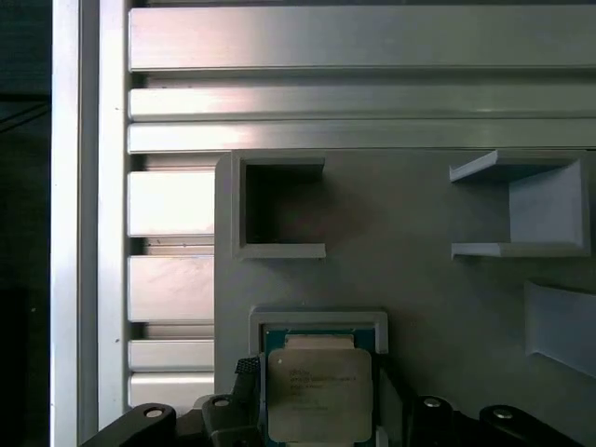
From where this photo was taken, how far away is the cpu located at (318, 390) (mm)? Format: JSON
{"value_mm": 150}

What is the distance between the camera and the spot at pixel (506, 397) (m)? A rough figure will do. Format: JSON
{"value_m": 0.17}

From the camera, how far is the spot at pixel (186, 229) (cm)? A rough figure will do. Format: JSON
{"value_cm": 17}

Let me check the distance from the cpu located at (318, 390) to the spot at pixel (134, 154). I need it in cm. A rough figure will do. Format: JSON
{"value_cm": 14}

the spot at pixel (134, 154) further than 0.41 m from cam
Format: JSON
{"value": false}

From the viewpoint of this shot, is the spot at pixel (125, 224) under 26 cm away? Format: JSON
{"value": true}

